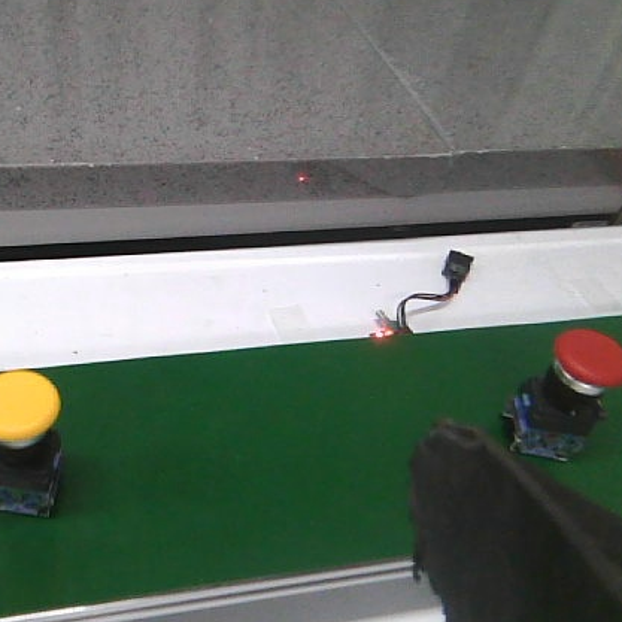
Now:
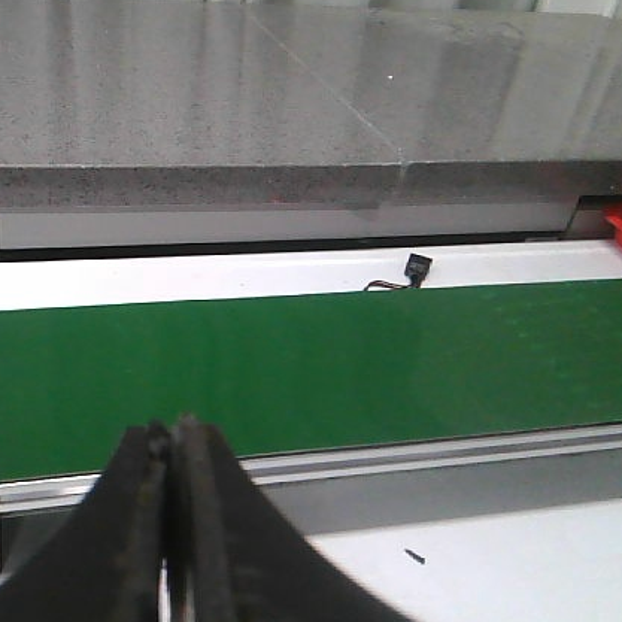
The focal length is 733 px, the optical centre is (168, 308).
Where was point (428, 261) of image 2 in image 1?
[469, 261]
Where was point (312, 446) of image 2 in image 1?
[351, 563]
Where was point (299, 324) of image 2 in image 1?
[334, 384]
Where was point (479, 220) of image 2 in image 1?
[528, 207]
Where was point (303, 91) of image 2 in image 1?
[339, 43]
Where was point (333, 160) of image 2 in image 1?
[373, 149]
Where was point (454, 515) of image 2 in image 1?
hidden
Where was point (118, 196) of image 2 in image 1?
[130, 193]
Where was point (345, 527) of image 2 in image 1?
[376, 615]
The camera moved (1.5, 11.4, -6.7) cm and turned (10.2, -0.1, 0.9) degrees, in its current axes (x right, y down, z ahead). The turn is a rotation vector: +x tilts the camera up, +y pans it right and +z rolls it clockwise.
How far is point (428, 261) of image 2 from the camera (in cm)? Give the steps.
Same point in image 1: (469, 261)
Lens distortion: small
Corrected for the turn = (469, 261) rotated by (-10.2, 0.1, -0.9) degrees = (472, 387)
Disparity in y = 387 - 261 = 126 px
Pixels from centre = 387 - 308 = 79 px
Depth = (focal length × move down - pixels from centre × move ahead) / disparity = (733 × 11.4 - 79 × (-6.7)) / 126 = (8356.2 - (-529.3)) / 126 = 8885.5 / 126 = 70.5 cm
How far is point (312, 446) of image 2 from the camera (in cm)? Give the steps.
Same point in image 1: (351, 563)
Lens distortion: small
Corrected for the turn = (351, 563) rotated by (-10.2, 0.1, -0.9) degrees = (373, 718)
Disparity in y = 718 - 446 = 272 px
Pixels from centre = 718 - 308 = 410 px
Depth = (focal length × move down - pixels from centre × move ahead) / disparity = (733 × 11.4 - 410 × (-6.7)) / 272 = (8356.2 - (-2747)) / 272 = 11103.2 / 272 = 40.8 cm
